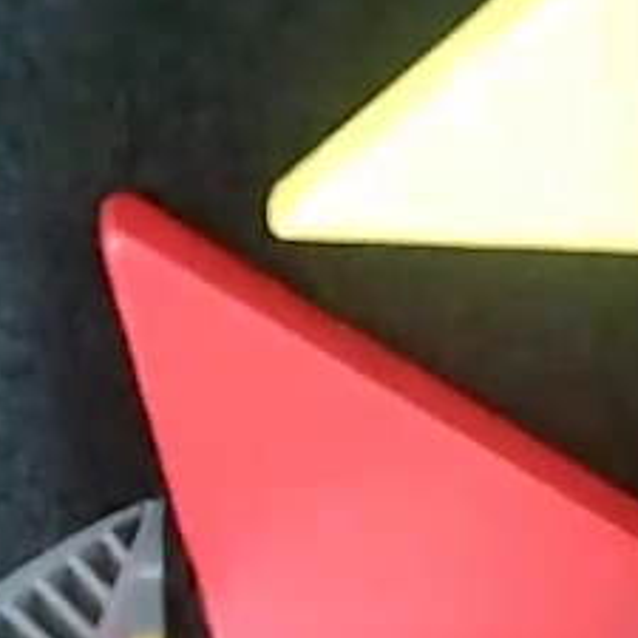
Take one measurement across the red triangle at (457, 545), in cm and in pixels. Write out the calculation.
Real size ≈ 3.6 cm
Opposite edges: (206, 616), (631, 496)
Size in pixels = √((631 - 206)² + (616 - 496)²) = 442 px
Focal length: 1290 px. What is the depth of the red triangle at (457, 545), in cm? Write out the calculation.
Distance from the camera = focal length × real size / size in pixels = 1290 × 3.6 / 442 = 10.5 cm
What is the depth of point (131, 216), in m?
0.096
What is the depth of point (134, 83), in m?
0.093
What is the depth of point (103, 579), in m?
0.107
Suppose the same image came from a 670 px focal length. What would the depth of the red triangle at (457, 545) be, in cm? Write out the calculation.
Distance from the camera = focal length × real size / size in pixels = 670 × 3.6 / 442 = 5.5 cm
